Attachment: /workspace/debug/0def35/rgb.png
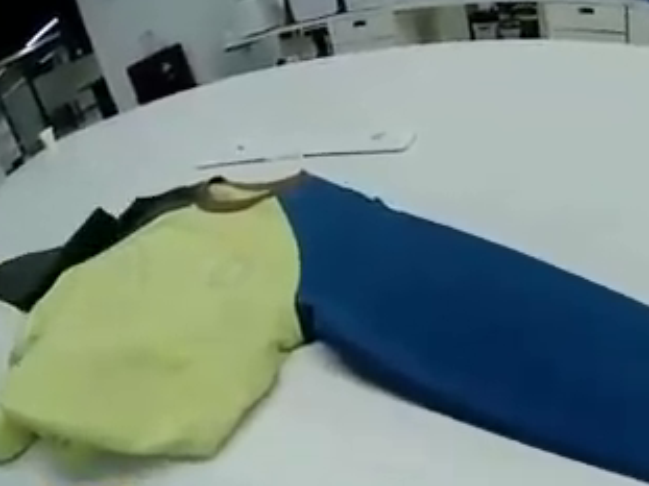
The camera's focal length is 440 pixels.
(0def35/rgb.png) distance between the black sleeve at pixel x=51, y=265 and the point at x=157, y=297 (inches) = 10.1
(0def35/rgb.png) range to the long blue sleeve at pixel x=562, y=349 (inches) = 7.7
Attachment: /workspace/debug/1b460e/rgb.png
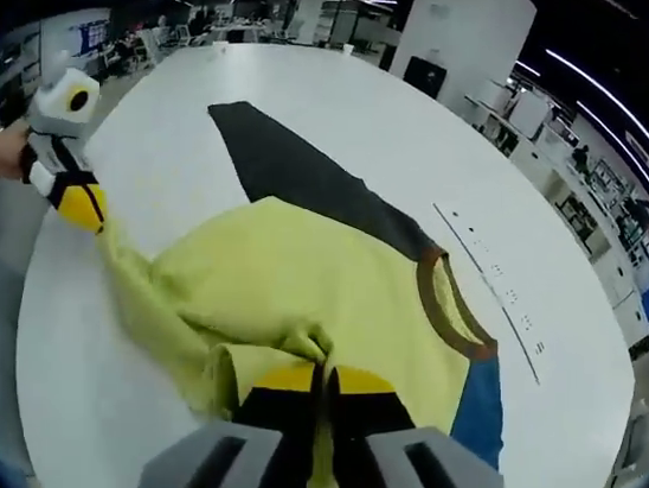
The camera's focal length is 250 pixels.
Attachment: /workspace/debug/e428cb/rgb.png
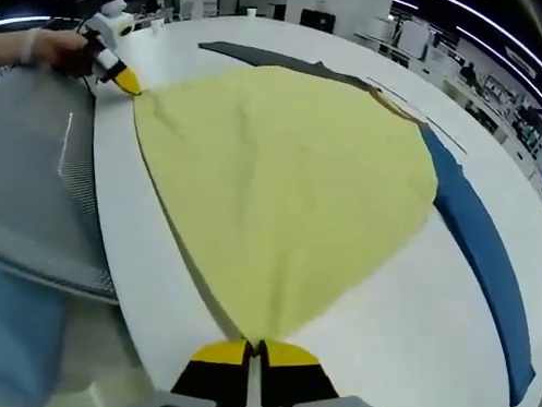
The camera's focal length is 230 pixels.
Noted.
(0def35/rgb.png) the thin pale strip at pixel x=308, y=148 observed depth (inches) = 20.6
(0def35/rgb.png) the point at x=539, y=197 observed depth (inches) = 12.5
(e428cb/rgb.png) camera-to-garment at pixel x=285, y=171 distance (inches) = 7.6
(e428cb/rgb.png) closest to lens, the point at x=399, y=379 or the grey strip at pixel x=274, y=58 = point at x=399, y=379
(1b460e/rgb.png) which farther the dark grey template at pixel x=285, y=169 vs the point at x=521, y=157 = point at x=521, y=157
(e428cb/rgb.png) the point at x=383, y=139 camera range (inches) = 10.2
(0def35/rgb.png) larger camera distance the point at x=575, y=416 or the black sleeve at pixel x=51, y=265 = black sleeve at pixel x=51, y=265
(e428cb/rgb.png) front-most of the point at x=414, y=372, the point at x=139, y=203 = point at x=414, y=372
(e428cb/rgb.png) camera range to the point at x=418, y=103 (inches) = 17.2
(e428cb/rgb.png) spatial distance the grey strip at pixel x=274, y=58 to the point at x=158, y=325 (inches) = 20.2
